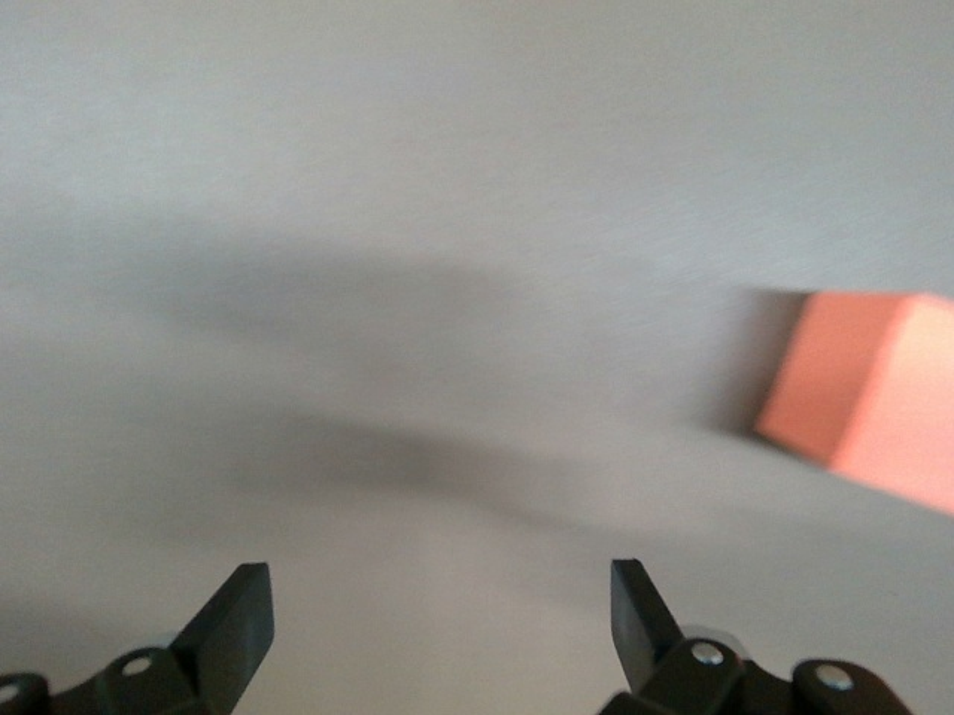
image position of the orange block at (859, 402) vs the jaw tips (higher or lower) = higher
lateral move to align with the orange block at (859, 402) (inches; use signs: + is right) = +5.1
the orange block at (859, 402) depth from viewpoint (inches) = 7.1
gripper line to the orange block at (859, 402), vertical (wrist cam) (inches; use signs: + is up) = +1.7
